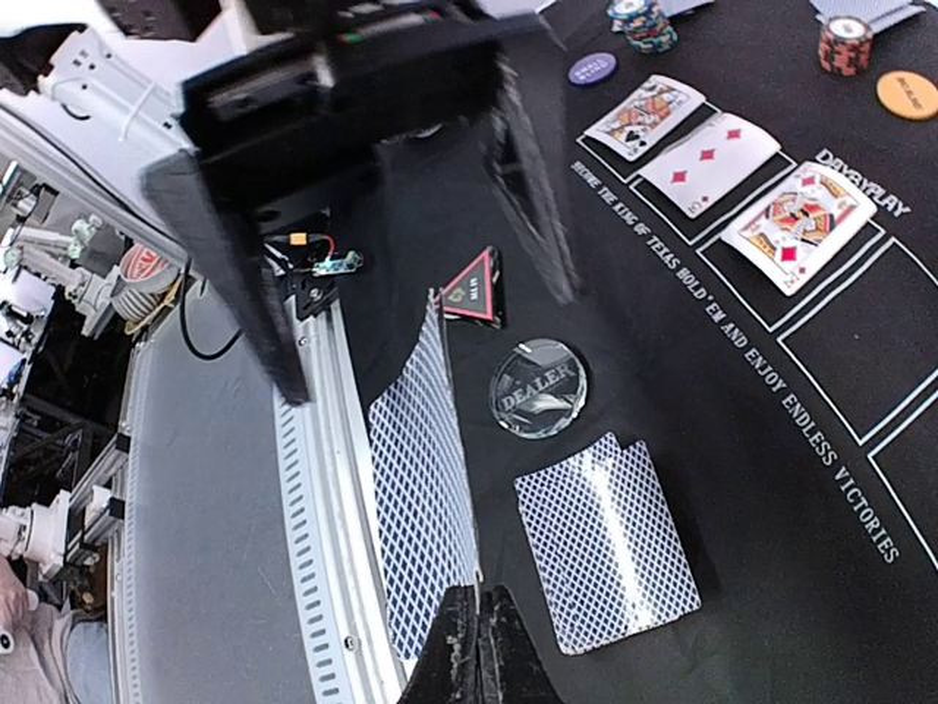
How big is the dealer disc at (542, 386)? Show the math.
Real size ≈ 6.0 cm
Opposite edges: (507, 431), (571, 351)
Size in the image = √((571 − 507)² + (431 − 351)²) = 102 px
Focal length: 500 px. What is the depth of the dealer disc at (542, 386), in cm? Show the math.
Distance = focal length × real size ÷ size in the image = 500 × 6.0 ÷ 102 = 29.4 cm
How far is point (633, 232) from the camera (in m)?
0.305
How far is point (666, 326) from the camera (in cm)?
26.7
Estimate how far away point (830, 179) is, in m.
0.231
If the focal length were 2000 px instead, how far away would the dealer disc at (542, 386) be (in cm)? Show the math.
Distance = focal length × real size ÷ size in the image = 2000 × 6.0 ÷ 102 = 117.6 cm
